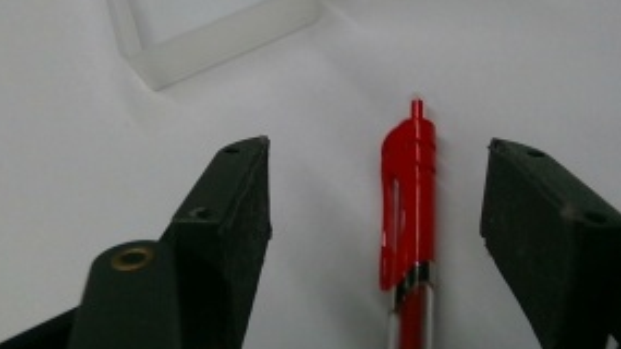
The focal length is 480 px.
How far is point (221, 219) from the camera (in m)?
0.07
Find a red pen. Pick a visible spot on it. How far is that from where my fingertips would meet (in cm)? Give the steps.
Where the fingertips would meet: pixel (367, 164), depth ≈ 11.2 cm
Red pen: pixel (410, 147), depth ≈ 13.9 cm
Ahead = object depth − fingertip depth = 13.9 − 11.2 = 2.7 cm
Right of the fingertips ≈ 1.5 cm
Down from the fingertips ≈ -0.4 cm
Total distance = √(ahead² + right² + down²) = √(2.7² + 1.5² + (-0.4)²) = 3.1 cm
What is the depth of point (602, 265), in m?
0.07
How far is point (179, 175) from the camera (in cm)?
15.7
